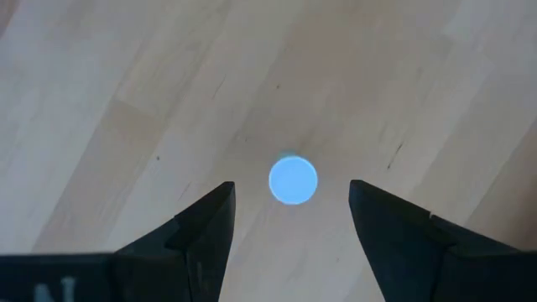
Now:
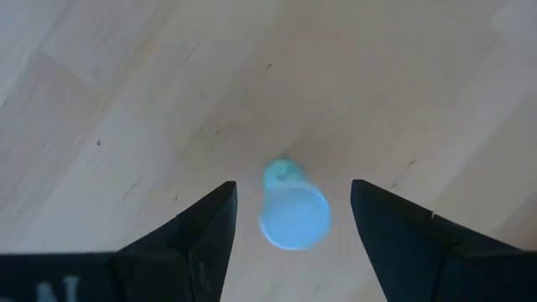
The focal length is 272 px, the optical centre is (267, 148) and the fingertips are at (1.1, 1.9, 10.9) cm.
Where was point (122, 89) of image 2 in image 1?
[173, 116]
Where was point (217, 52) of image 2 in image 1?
[241, 81]
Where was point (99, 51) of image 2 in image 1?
[157, 90]
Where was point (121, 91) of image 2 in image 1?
[173, 117]
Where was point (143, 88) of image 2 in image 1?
[188, 113]
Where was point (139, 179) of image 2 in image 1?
[190, 183]
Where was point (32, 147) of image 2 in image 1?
[111, 166]
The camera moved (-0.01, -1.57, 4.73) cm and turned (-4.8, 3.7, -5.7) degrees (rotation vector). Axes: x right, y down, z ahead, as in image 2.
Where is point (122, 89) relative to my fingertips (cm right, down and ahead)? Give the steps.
Match in image 1: (173, 116)
Lens distortion: small
Corrected for the turn = (173, 116) rotated by (4.8, -3.7, 5.7) degrees = (156, 81)
Disparity in x = 156 - 122 = 34 px
Pixels from centre = 156 - 267 = -111 px
Depth = (focal length × move right - pixels from centre × move ahead) / disparity = (272 × (-0.01) - (-111) × 4.73) / 34 = (-2.72 - (-525.03)) / 34 = 522.31 / 34 = 15.4 cm
Right of the camera ≈ -8.4 cm
Down from the camera ≈ -3.4 cm
Offset = (right, down, depth) - fingertips = (-8.4, -3.4, 15.4) - (1.1, 1.9, 10.9) = (-9.5, -5.3, 4.5) cm
Between the fingers? no
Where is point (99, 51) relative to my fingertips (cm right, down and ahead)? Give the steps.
Match in image 1: (157, 90)
Lens distortion: small
Corrected for the turn = (157, 90) rotated by (4.8, -3.7, 5.7) degrees = (141, 51)
Disparity in x = 141 - 99 = 42 px
Pixels from centre = 141 - 267 = -126 px
Depth = (focal length × move right - pixels from centre × move ahead) / disparity = (272 × (-0.01) - (-126) × 4.73) / 42 = (-2.72 - (-595.98)) / 42 = 593.26 / 42 = 14.1 cm
Right of the camera ≈ -8.9 cm
Down from the camera ≈ -5.1 cm
Offset = (right, down, depth) - fingertips = (-8.9, -5.1, 14.1) - (1.1, 1.9, 10.9) = (-10.0, -7.0, 3.2) cm
Between the fingers? no
